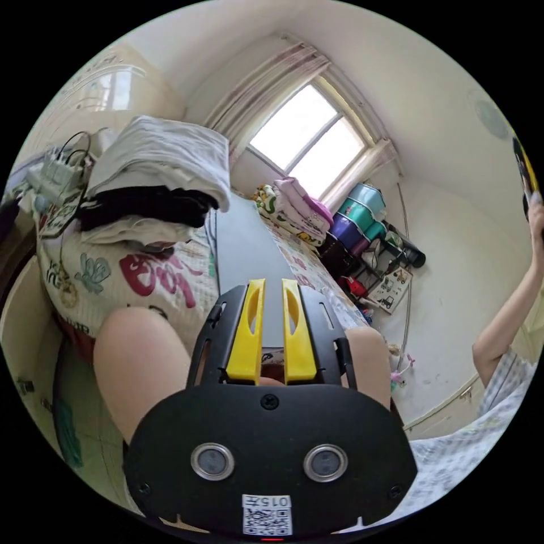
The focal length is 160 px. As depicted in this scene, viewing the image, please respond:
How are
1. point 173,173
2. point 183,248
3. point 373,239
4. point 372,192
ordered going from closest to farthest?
1. point 173,173
2. point 183,248
3. point 372,192
4. point 373,239

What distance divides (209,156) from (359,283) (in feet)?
8.346

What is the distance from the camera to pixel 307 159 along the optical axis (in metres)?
2.113

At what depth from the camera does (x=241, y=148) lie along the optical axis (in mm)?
1604

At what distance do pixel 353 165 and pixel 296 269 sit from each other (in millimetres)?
2529

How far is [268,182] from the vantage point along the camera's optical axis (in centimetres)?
206.5

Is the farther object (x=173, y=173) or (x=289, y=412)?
(x=173, y=173)

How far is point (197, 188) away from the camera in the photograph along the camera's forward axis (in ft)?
0.755

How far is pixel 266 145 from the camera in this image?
1837 millimetres

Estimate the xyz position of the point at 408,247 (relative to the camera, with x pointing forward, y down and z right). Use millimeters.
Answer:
(1809, -428, 1995)

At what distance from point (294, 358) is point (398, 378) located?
7.999ft

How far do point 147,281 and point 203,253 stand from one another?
0.255 meters

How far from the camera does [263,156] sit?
1830 millimetres

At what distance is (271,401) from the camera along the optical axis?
4.8 centimetres

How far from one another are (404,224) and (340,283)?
165.3cm

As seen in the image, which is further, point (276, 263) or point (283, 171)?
point (283, 171)

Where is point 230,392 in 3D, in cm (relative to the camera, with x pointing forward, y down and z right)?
(4.8, 4.2, -1.6)

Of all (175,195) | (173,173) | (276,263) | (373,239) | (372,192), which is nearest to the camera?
(173,173)

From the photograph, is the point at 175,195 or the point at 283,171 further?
the point at 283,171

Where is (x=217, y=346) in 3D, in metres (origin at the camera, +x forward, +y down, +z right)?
(0.070, 0.034, -0.027)

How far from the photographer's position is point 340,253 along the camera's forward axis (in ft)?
7.560

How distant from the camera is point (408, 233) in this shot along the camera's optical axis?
2.069 metres

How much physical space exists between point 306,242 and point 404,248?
1523mm
